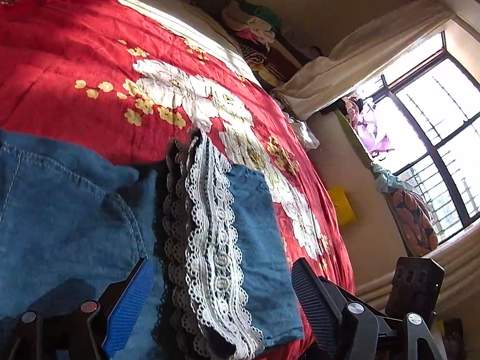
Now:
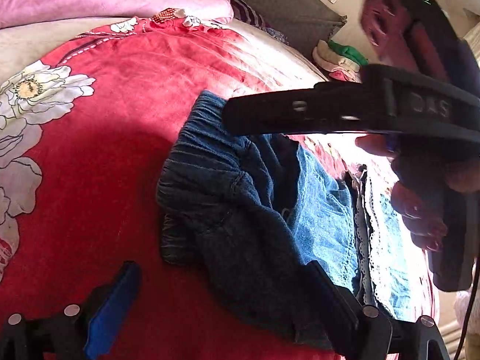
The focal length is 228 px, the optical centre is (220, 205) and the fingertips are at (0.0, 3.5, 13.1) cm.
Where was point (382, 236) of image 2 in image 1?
[215, 229]
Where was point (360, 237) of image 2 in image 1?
[176, 235]
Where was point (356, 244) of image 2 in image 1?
[165, 247]
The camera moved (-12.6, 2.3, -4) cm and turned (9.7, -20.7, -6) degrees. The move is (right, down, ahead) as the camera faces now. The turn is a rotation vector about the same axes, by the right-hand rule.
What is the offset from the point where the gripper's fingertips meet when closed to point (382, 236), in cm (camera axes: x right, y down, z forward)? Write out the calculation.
Match in image 1: (215, 229)
Lens distortion: too large to triangulate
Depth ≈ 20.8 cm
Right of the camera ≈ 18.4 cm
Down from the camera ≈ 3.5 cm
Offset = (right, down, depth) − fingertips = (18.4, 3.5, 20.8) − (0.0, 3.5, 13.1) = (18.4, 0.0, 7.7) cm
Would closing now pinch that exact spot? no
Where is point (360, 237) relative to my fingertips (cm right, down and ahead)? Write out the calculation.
Match in image 1: (176, 235)
Lens distortion: too large to triangulate
Depth ≈ 19.9 cm
Right of the camera ≈ 14.3 cm
Down from the camera ≈ 3.2 cm
Offset = (right, down, depth) − fingertips = (14.3, 3.2, 19.9) − (0.0, 3.5, 13.1) = (14.3, -0.3, 6.8) cm
Would closing now pinch that exact spot? no
